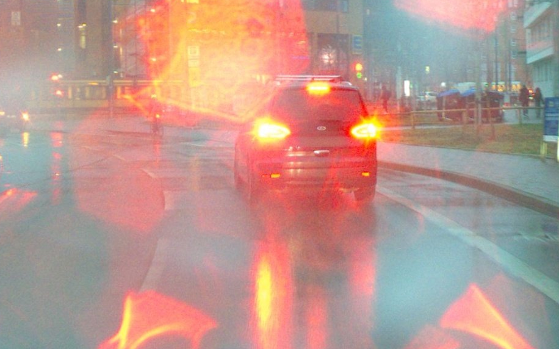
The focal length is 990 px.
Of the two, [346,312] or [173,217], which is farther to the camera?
[173,217]

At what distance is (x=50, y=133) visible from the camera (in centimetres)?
6882

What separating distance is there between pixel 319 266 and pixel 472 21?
15.9 m

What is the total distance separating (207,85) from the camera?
157 feet

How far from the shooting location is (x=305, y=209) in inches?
525

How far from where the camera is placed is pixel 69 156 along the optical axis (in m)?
69.1

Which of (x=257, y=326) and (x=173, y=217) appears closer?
(x=257, y=326)

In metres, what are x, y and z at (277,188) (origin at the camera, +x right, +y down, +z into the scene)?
(-0.02, 0.18, 13.31)

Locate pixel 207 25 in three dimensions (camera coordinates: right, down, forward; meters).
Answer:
(-3.43, -6.80, 47.44)

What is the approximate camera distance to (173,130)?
4788 cm

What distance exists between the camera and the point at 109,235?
11.5 meters

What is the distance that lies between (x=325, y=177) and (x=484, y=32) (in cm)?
1549

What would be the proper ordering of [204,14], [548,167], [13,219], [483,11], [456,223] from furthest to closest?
[13,219]
[204,14]
[483,11]
[548,167]
[456,223]

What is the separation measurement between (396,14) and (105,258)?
216 inches

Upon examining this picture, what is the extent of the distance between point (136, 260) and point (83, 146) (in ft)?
199

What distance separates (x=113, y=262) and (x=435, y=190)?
5.20 metres

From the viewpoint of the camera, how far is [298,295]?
1336cm

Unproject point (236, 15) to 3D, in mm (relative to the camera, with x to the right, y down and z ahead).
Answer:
(-2056, -7254, 47354)

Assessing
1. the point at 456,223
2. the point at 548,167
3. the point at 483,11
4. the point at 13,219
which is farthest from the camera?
the point at 13,219

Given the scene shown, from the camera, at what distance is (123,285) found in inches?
336

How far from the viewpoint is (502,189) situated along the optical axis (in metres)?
16.0

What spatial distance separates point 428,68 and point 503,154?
9.91m

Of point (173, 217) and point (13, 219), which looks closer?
point (173, 217)
